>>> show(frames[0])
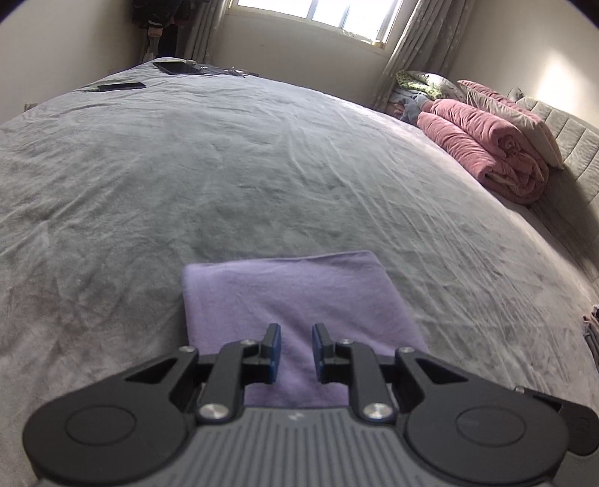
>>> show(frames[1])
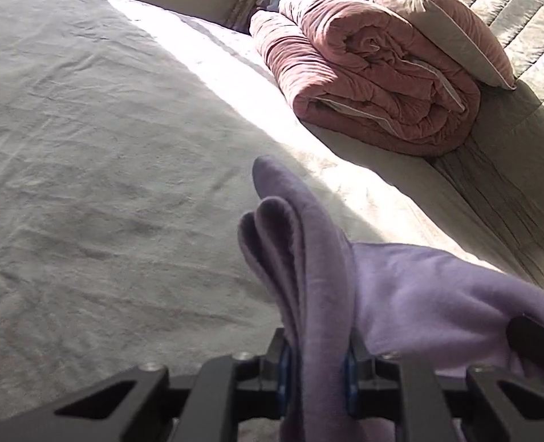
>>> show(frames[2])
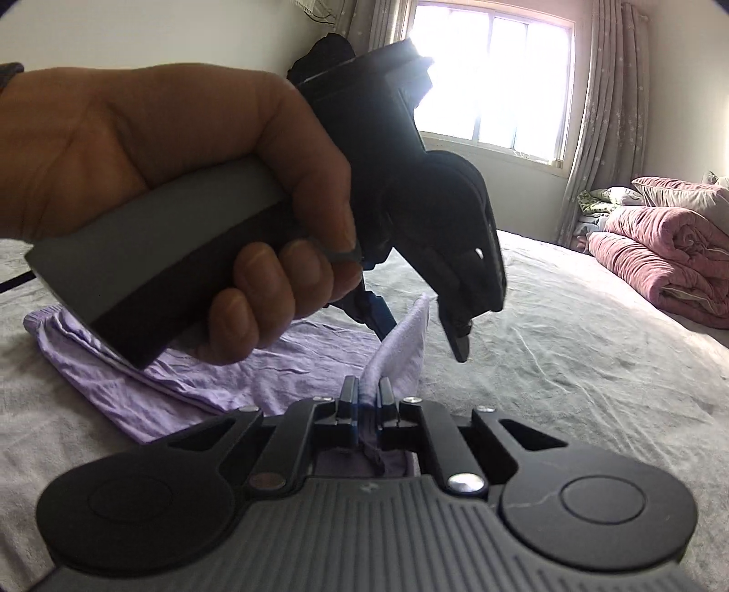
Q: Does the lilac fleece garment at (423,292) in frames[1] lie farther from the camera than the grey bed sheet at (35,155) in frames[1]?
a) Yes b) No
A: b
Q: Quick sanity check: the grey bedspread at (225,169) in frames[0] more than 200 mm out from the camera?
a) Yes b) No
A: a
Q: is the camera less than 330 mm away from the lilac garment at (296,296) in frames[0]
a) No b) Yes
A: b
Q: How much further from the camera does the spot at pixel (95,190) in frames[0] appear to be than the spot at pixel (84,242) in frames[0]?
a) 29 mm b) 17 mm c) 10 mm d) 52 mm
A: d
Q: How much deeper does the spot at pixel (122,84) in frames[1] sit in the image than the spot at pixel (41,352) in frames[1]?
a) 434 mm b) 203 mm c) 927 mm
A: a
